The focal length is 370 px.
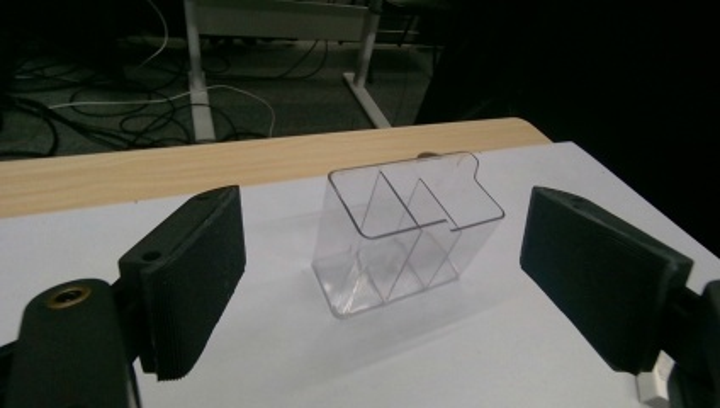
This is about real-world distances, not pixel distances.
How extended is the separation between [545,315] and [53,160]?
489mm

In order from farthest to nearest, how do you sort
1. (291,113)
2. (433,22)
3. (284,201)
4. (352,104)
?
(433,22) → (352,104) → (291,113) → (284,201)

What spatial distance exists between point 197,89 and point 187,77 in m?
0.16

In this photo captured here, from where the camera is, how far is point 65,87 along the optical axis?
1.36 metres

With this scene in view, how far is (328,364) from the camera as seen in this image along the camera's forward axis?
260 millimetres

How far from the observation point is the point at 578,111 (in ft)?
3.14

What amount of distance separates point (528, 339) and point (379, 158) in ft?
0.86

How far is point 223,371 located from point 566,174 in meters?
0.47

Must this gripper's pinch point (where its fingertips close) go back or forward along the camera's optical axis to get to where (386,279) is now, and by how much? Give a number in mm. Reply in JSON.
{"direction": "forward", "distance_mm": 156}

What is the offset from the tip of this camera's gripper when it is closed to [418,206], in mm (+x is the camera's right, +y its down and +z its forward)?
(38, 0, 190)

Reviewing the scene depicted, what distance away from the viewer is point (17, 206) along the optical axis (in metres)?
0.32

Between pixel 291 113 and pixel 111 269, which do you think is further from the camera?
pixel 291 113

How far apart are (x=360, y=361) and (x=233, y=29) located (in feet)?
4.73

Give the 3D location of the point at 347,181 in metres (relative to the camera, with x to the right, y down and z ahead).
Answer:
(-0.009, -0.016, 0.255)

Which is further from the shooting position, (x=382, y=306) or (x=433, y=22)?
(x=433, y=22)

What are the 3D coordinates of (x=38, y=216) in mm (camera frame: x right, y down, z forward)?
(-258, 10, 292)

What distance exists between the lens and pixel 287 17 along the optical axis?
1426 mm

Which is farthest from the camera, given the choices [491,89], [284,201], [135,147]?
[491,89]

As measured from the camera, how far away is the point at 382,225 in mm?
303

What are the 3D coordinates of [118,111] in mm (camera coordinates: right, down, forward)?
(-880, -338, 1330)

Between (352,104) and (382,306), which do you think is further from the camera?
(352,104)

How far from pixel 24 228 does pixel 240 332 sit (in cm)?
19.0

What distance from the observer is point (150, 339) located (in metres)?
0.07

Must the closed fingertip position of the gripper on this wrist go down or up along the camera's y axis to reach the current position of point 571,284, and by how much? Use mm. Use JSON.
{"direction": "down", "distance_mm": 18}

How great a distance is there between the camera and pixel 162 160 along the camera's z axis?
390 mm

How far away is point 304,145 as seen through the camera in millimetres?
456

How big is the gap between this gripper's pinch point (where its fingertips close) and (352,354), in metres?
0.19
